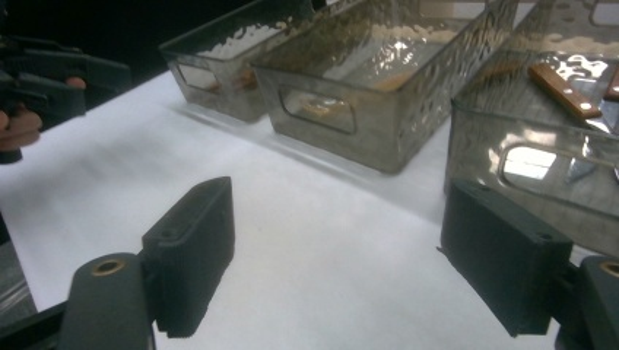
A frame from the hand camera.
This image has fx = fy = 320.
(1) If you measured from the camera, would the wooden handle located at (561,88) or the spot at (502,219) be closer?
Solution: spot at (502,219)
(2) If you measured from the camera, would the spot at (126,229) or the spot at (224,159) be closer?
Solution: spot at (126,229)
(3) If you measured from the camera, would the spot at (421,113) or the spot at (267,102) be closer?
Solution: spot at (421,113)
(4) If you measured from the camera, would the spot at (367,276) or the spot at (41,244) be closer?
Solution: spot at (367,276)
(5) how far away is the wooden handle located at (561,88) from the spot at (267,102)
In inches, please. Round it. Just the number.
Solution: 10
